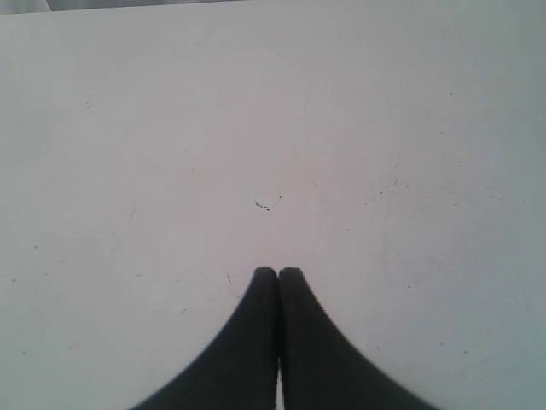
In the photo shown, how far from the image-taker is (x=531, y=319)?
244 millimetres

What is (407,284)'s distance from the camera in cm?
26.5

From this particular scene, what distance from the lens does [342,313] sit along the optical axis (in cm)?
25.4

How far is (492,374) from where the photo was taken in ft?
0.73

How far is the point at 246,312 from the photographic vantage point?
0.09m

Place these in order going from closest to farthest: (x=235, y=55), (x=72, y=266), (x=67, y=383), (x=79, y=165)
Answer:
1. (x=67, y=383)
2. (x=72, y=266)
3. (x=79, y=165)
4. (x=235, y=55)

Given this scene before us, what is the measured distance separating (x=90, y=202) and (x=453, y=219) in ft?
0.92

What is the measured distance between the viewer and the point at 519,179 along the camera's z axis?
0.33 metres

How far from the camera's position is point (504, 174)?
33.5 cm

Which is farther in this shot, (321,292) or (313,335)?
(321,292)

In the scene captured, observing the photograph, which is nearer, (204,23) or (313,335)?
(313,335)

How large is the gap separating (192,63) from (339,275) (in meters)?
0.35

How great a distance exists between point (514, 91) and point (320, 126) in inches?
7.95

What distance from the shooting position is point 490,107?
0.41 m

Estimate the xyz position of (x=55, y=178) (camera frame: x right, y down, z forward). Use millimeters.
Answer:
(-187, -6, 368)

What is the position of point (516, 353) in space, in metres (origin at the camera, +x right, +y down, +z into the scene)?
(0.133, 0.091, 0.231)

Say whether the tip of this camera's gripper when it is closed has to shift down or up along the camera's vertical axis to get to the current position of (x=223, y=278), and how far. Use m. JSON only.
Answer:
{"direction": "down", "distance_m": 0.029}

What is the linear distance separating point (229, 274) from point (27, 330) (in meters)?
0.13

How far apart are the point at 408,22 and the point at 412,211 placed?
354 mm

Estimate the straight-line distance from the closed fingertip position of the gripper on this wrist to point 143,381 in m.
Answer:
0.16

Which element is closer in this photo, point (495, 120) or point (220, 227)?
point (220, 227)

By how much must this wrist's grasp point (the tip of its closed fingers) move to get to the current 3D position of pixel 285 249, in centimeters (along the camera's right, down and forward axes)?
(0.8, 1.3, 17.2)

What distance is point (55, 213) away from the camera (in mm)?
336

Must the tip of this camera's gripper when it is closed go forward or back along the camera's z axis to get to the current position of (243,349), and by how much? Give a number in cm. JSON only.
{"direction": "back", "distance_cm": 4.4}

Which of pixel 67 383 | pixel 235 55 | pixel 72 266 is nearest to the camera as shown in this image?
pixel 67 383

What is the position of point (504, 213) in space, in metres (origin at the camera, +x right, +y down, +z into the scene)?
(0.168, 0.020, 0.305)

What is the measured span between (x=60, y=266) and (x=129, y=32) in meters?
0.41
